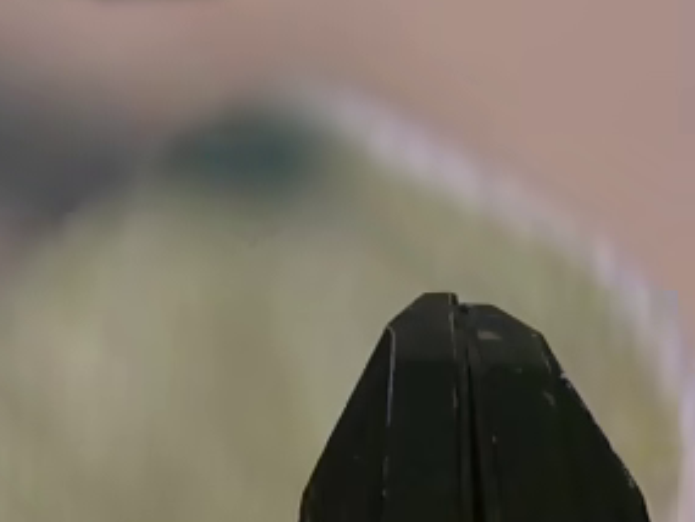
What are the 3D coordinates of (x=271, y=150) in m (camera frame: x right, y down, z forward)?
(-0.021, -0.031, 0.272)

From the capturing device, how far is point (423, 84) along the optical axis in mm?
300

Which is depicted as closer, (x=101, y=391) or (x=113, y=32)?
(x=101, y=391)

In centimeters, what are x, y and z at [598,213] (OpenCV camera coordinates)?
(7.0, -1.4, 27.0)

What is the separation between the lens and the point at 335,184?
26.3 cm

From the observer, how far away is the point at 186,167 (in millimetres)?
269

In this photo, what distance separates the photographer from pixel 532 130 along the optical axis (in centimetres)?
29.0

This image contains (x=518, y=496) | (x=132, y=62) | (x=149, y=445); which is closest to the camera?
(x=518, y=496)

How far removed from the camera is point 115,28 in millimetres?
308

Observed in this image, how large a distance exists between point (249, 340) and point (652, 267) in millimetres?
110

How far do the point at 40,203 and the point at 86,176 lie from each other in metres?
0.015

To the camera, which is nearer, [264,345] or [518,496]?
[518,496]

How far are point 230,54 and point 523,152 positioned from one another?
0.096 metres

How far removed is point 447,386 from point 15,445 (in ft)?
0.467

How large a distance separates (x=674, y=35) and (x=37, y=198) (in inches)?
8.45

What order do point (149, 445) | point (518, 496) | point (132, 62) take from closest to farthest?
point (518, 496)
point (149, 445)
point (132, 62)

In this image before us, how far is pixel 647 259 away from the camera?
259 mm

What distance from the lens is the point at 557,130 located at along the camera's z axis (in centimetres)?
29.0

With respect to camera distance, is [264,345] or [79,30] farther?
[79,30]

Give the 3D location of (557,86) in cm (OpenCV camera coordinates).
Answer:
(6.6, -5.5, 30.4)

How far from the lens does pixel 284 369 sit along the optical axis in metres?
0.226

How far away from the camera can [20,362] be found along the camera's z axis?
0.226m
